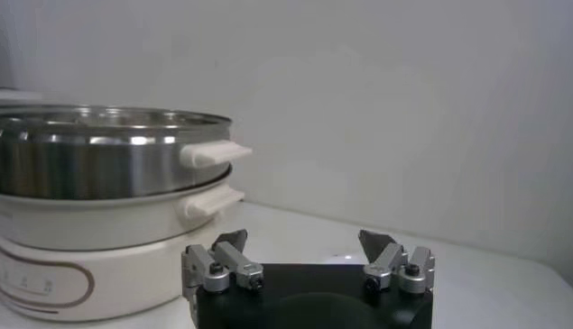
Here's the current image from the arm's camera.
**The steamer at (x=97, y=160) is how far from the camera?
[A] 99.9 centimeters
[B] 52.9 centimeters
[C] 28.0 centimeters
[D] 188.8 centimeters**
[C] 28.0 centimeters

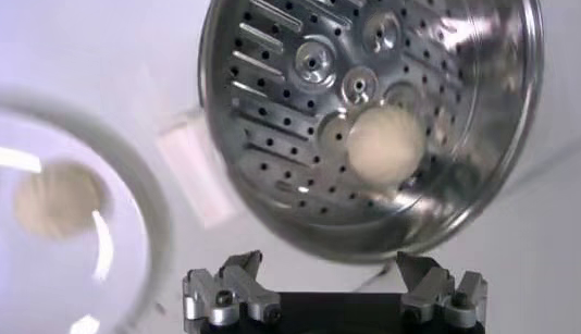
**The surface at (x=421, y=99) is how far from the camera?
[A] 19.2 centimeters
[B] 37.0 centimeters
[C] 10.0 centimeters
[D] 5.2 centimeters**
[B] 37.0 centimeters

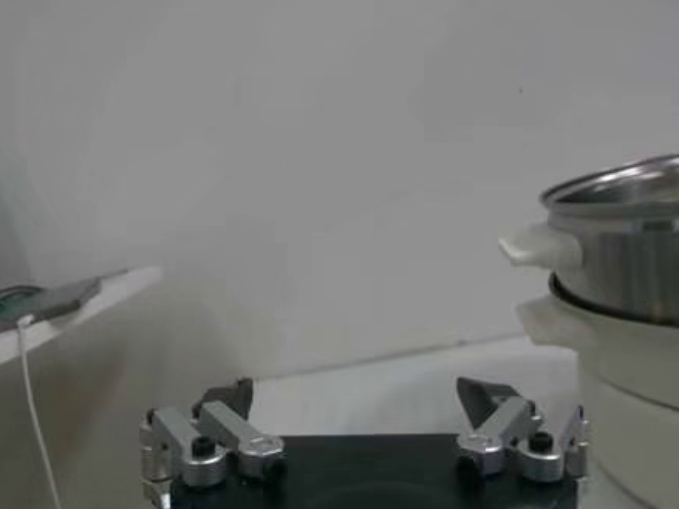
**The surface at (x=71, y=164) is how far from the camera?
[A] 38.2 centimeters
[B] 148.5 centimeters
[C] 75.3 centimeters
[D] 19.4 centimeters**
[C] 75.3 centimeters

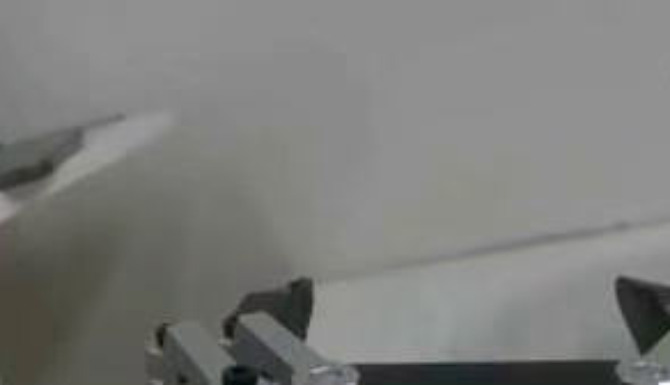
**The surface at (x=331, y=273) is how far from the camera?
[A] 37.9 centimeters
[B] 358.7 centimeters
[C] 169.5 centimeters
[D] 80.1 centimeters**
[D] 80.1 centimeters

